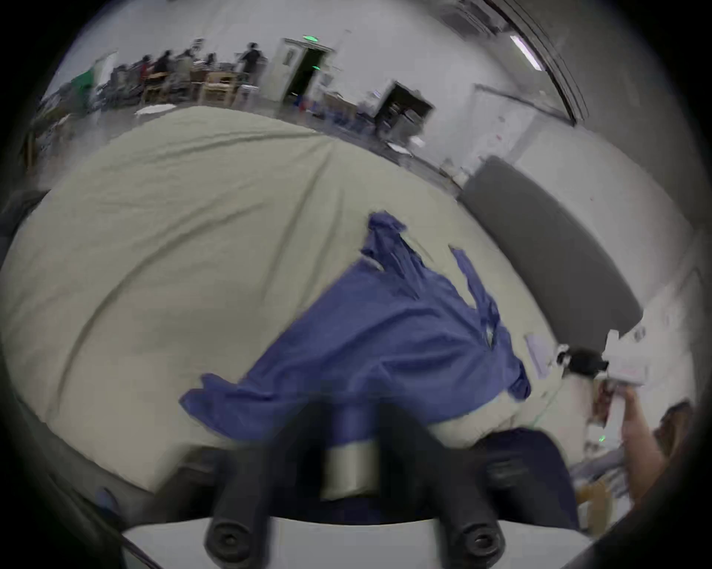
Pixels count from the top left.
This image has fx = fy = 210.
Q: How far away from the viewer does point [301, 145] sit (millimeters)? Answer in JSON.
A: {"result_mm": 669}
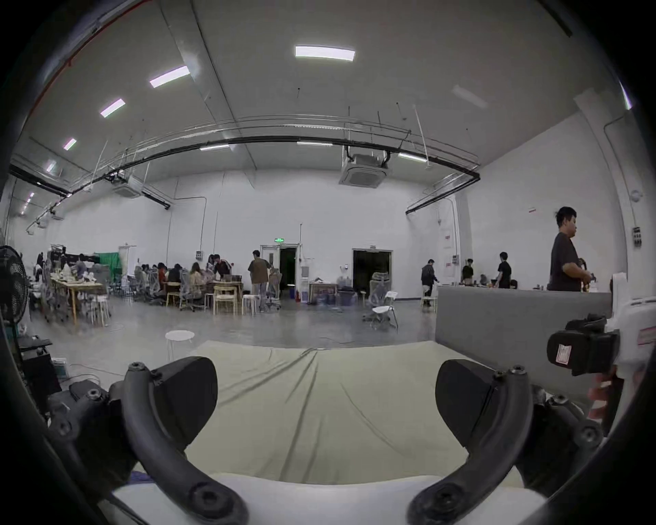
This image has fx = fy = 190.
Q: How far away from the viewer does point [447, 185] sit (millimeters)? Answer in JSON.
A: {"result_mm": 6737}
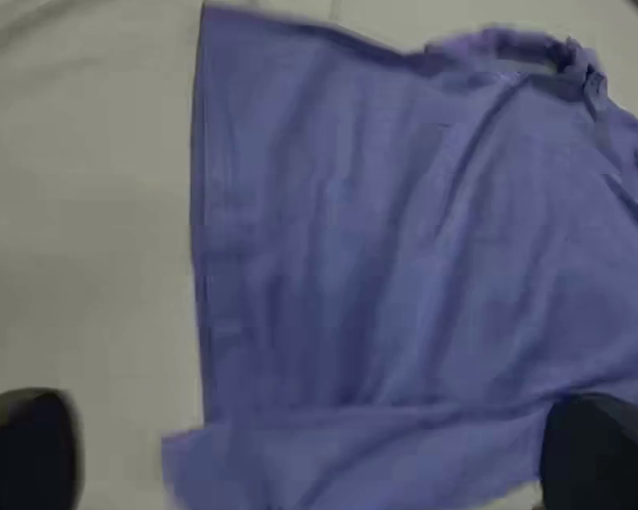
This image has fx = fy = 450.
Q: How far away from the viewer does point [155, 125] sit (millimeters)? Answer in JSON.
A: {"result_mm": 260}
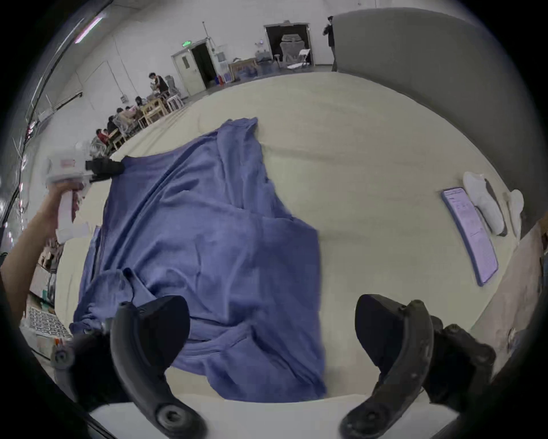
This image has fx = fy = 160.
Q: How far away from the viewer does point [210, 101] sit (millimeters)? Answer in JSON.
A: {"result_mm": 692}
